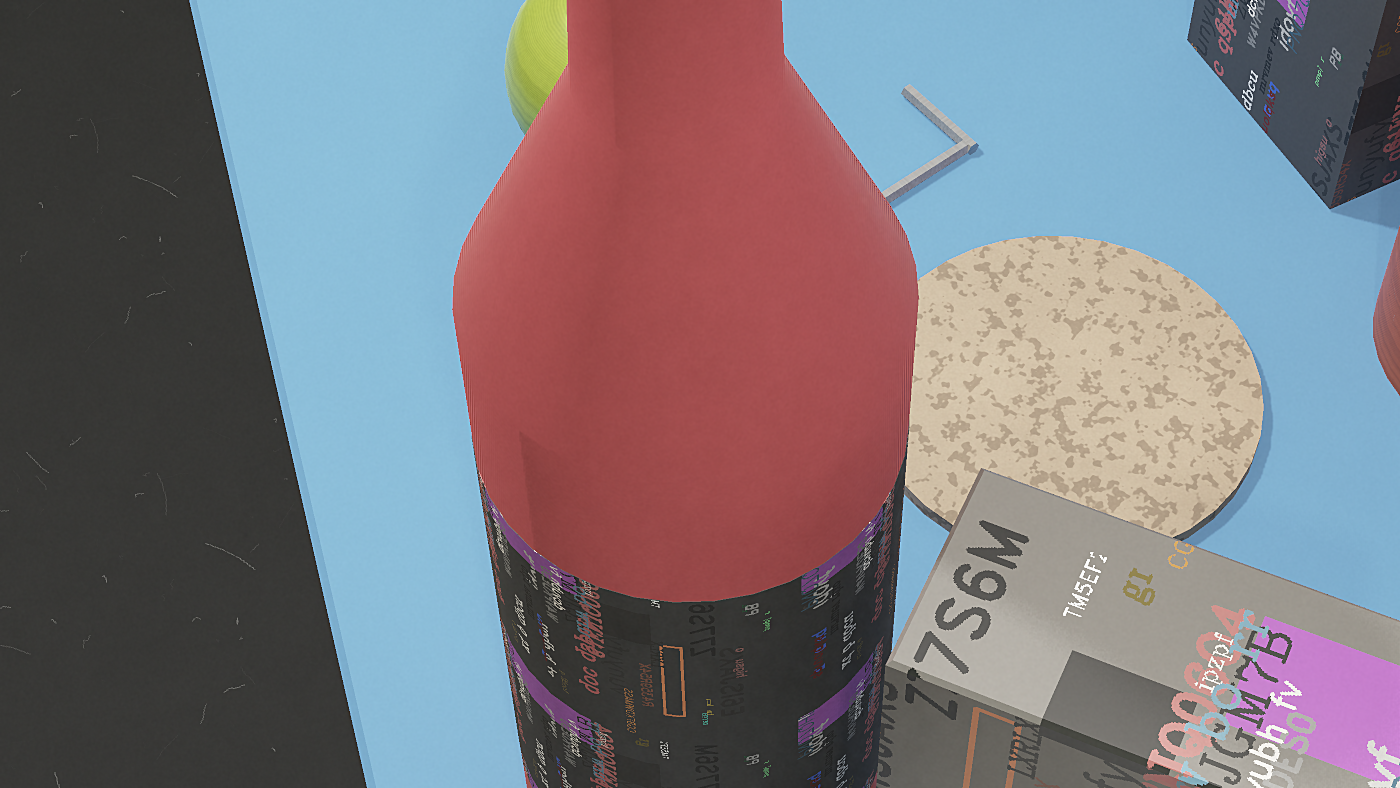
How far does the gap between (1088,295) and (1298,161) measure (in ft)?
0.23

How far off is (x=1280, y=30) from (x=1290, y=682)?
31.1cm

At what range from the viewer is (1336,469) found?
2.082 ft

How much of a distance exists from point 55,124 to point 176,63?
91 mm

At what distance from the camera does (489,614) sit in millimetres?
616

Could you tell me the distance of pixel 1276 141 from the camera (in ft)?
2.27

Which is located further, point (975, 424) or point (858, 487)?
point (975, 424)

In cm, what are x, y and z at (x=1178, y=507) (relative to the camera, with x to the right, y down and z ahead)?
(11.2, 2.7, 62.5)

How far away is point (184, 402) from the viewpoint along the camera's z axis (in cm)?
162.1

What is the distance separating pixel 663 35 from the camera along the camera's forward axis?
0.36 meters

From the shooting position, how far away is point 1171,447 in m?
0.63

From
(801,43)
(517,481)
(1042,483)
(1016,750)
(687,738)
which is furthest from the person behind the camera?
(801,43)

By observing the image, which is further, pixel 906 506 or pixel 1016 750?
pixel 906 506

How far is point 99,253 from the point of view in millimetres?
1690

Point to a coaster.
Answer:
(1080, 384)

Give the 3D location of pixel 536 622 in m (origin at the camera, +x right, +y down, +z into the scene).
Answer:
(-0.029, 0.040, 0.471)

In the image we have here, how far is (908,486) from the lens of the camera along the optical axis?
629mm

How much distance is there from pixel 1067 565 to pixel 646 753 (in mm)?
113
